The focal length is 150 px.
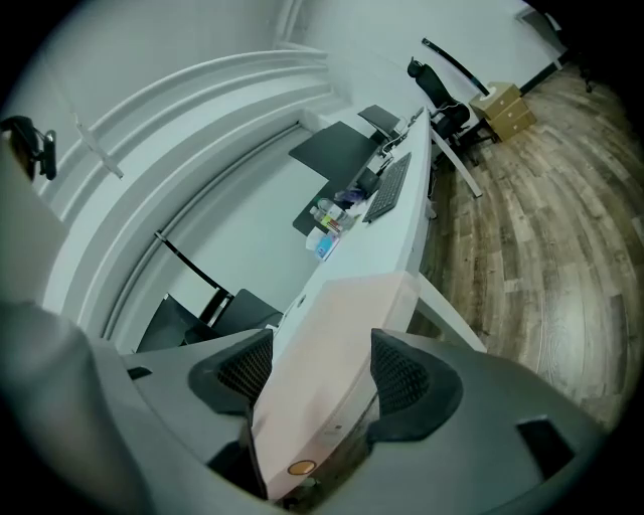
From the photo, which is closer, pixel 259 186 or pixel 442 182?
pixel 259 186

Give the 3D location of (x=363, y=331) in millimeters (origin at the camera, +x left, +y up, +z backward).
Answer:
(-45, -79, -145)

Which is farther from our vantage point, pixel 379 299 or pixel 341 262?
pixel 341 262

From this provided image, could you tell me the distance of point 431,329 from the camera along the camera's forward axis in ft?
2.422

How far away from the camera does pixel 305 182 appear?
1.227 metres

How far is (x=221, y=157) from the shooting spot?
90.9 cm

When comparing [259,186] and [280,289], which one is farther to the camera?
[259,186]

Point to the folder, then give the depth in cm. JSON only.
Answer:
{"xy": [331, 352], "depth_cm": 16.4}

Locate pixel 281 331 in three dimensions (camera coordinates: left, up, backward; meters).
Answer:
(0.166, -0.323, -0.593)

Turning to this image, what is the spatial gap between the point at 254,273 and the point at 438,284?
125.5 cm

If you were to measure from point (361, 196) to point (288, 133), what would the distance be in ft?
4.005

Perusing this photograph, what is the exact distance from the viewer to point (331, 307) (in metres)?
0.250

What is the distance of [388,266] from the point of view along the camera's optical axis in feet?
0.814

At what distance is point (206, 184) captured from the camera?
3.082ft

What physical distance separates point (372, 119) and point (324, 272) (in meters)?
1.336

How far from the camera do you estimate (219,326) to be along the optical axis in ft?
1.851

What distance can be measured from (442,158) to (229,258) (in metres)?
2.747

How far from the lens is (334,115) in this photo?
138.1 cm
